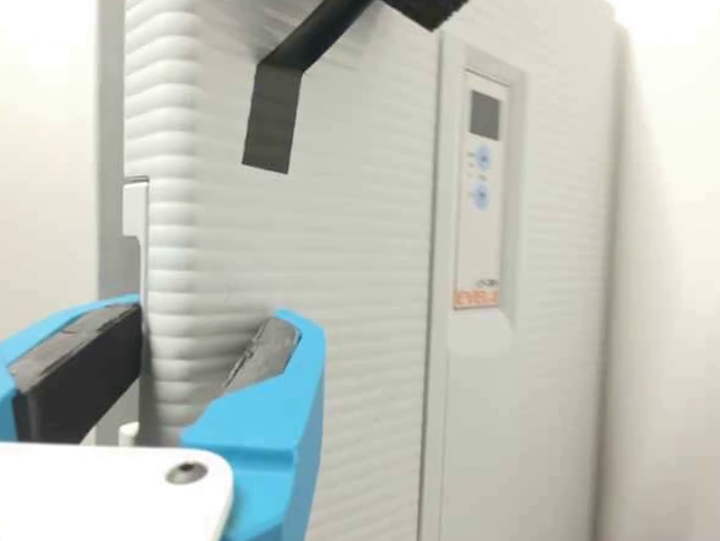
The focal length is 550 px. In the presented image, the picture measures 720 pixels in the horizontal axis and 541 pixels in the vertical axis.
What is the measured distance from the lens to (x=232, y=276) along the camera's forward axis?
115 mm

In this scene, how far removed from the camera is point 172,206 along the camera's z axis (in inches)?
4.24

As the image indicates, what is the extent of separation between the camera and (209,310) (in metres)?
0.11

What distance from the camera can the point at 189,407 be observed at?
109mm

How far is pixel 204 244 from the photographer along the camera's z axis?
4.34 inches
